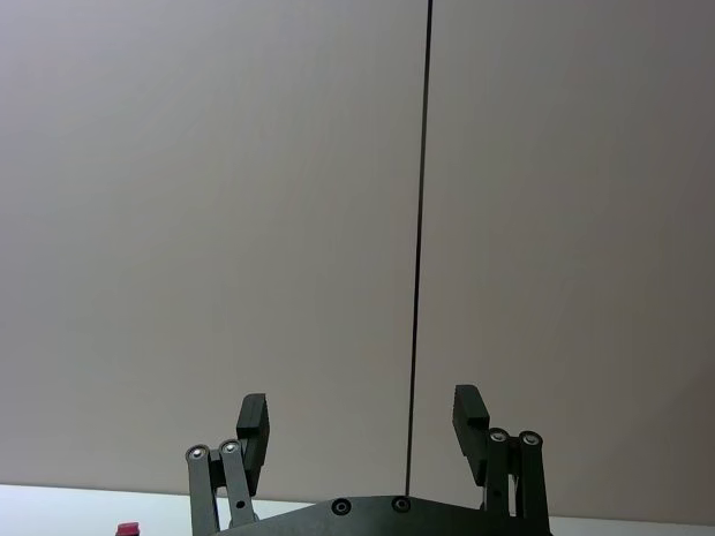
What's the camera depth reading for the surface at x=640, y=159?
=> About 418 mm.
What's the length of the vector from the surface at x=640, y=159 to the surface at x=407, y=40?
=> The distance is about 239 mm.
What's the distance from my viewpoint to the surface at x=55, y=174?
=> About 450 mm from the camera.
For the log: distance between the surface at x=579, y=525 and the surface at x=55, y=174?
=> Just about 657 mm.
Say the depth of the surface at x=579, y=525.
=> It's roughly 484 mm from the lens.
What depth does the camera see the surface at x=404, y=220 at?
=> Roughly 445 mm.
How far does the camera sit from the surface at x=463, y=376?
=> It's about 476 mm away.
